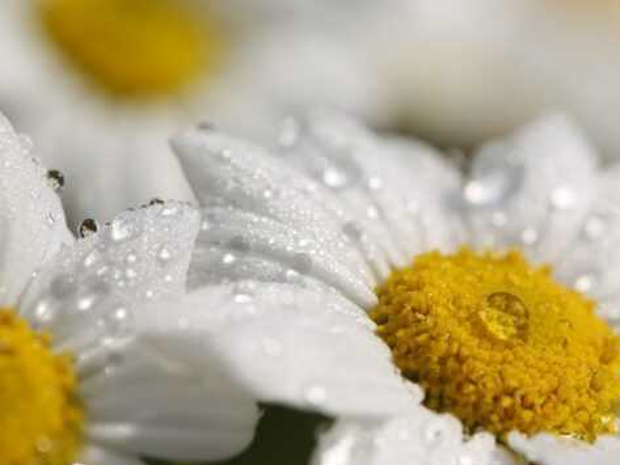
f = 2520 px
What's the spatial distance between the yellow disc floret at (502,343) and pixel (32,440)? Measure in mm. 24 mm.
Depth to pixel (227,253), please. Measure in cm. 11 cm.
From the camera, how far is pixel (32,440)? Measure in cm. 10 cm.
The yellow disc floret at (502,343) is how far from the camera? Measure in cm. 11 cm.
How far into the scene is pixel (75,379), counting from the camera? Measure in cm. 10 cm.
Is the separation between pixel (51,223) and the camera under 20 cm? Yep.
